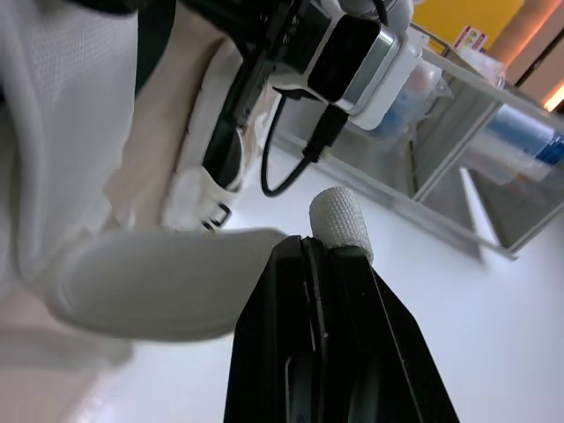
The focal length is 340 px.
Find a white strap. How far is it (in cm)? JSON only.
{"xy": [342, 219], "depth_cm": 8.8}
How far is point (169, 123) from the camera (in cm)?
29.3
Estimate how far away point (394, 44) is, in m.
0.17
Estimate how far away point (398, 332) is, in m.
0.06
